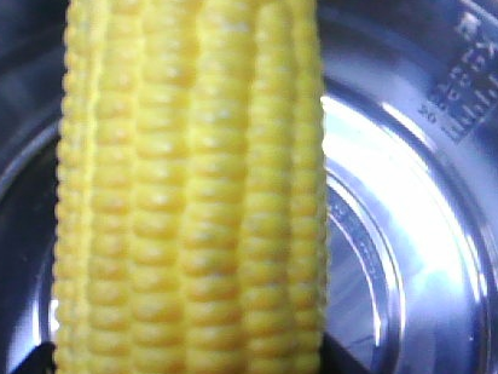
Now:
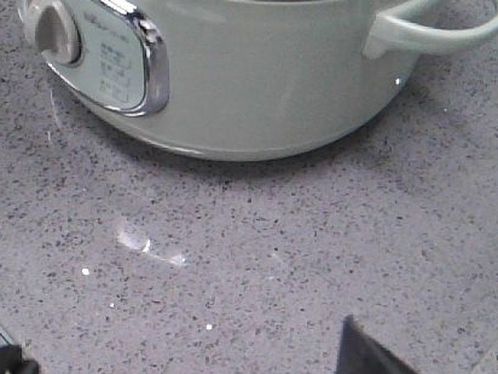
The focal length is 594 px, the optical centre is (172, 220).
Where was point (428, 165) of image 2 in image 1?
out of view
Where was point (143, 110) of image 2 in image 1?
out of view
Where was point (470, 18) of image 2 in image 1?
out of view
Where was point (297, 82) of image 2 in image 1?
out of view
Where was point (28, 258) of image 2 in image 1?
out of view
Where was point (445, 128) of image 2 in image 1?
out of view
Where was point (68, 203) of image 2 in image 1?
out of view
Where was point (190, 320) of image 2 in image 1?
out of view
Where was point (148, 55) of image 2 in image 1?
out of view
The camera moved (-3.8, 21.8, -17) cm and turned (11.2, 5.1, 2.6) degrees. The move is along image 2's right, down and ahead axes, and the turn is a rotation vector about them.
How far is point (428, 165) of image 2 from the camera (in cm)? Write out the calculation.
In image 1: out of view, so can't triangulate
Depth by eye ≈ 37.2 cm
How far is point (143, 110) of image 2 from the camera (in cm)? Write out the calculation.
In image 1: out of view, so can't triangulate
Depth by eye ≈ 30.4 cm
